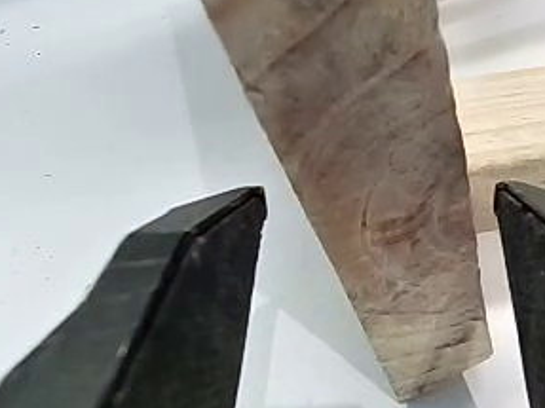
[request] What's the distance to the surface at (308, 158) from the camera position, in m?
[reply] 0.080 meters
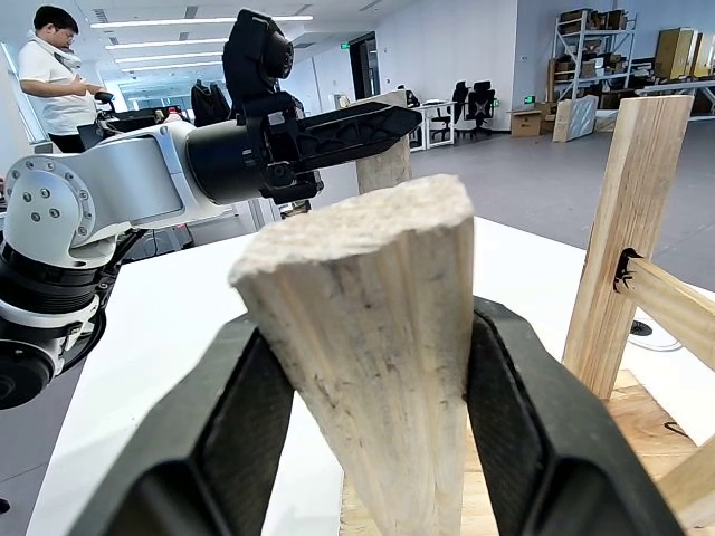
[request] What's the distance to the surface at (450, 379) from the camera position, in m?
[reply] 0.082 meters
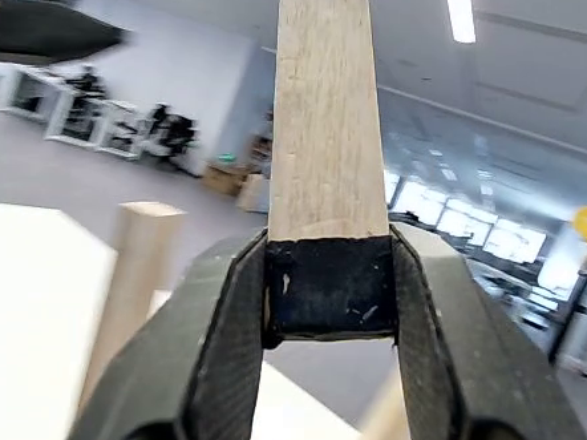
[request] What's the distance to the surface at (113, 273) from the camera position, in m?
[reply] 0.202 meters
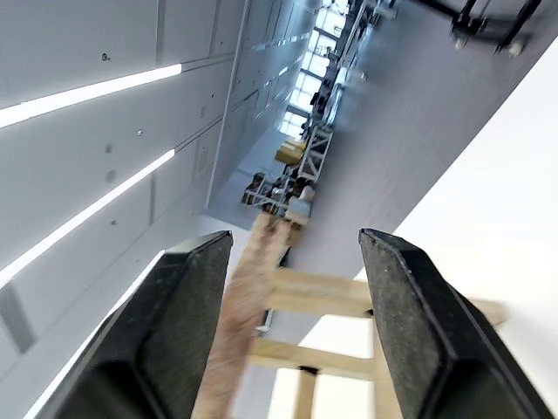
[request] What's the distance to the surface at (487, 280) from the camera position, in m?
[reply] 0.259 meters
